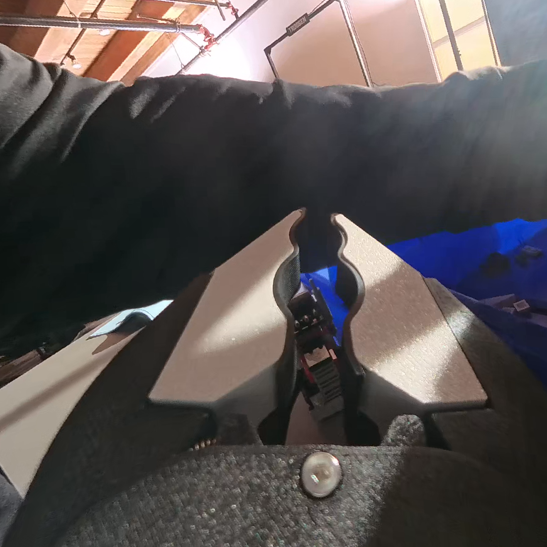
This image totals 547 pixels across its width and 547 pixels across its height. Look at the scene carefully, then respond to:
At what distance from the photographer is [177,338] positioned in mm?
82

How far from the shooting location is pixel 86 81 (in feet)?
0.616

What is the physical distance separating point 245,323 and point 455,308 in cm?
5.3

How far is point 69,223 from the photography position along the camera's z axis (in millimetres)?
173

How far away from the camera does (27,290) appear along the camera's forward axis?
0.588ft

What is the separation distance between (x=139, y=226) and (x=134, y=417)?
0.127 metres

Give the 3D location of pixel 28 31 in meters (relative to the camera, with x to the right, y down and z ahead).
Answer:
(-2.693, -2.744, 3.974)

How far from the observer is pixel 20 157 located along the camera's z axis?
163 mm

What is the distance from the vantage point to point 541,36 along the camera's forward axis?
7.710 feet

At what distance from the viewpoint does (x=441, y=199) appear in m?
0.149

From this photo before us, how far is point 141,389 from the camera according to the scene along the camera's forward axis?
73 millimetres

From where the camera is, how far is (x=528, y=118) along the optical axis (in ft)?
0.368

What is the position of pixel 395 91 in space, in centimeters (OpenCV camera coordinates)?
(6.3, -9.4, 15.5)

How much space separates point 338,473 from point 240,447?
1.6 cm

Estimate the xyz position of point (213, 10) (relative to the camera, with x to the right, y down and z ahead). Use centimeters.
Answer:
(-75.1, -349.0, 428.2)

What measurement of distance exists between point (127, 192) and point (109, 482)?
0.141m

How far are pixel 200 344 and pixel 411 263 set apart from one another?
231 mm
